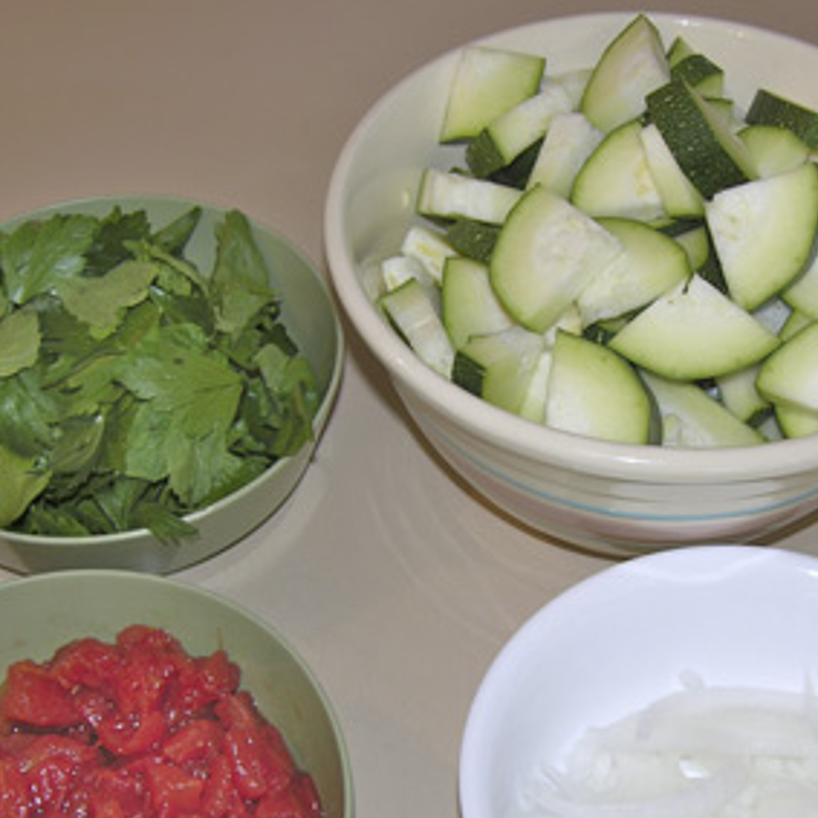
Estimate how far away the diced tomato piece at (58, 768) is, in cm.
41.1
